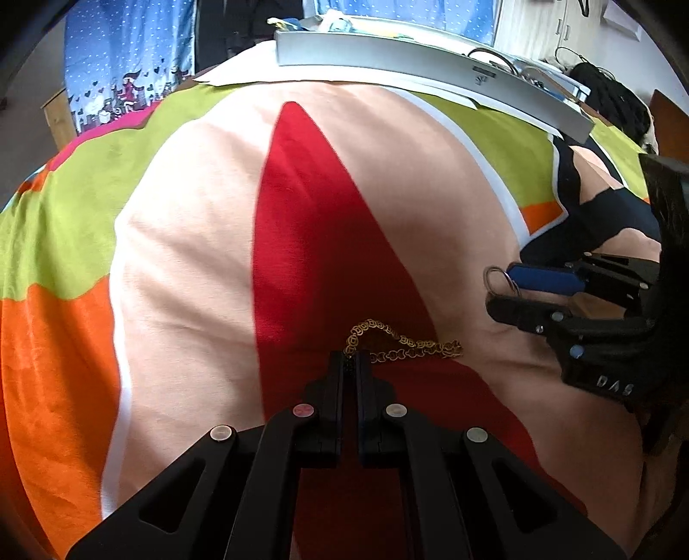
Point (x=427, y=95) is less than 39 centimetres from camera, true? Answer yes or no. Yes
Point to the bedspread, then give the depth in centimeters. (x=181, y=241), 11.3 centimetres
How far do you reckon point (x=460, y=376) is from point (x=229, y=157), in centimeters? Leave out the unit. 17.3
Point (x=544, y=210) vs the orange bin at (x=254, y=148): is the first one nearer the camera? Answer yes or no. No orange bin visible
